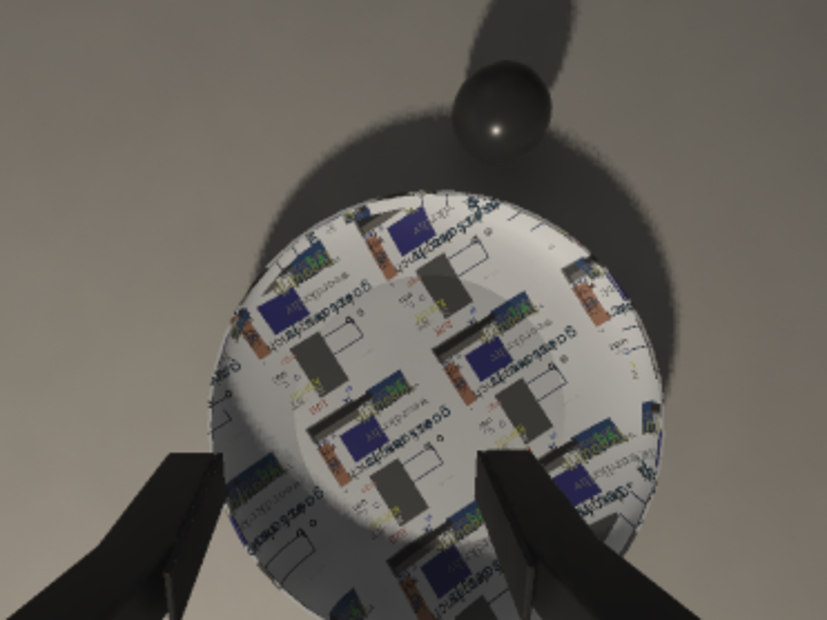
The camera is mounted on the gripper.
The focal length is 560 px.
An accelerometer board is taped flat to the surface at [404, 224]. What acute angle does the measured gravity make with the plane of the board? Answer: around 59°
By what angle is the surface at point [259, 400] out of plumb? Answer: around 68°
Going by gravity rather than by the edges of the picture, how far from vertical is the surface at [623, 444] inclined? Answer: around 58°
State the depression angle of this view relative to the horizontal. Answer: around 82°
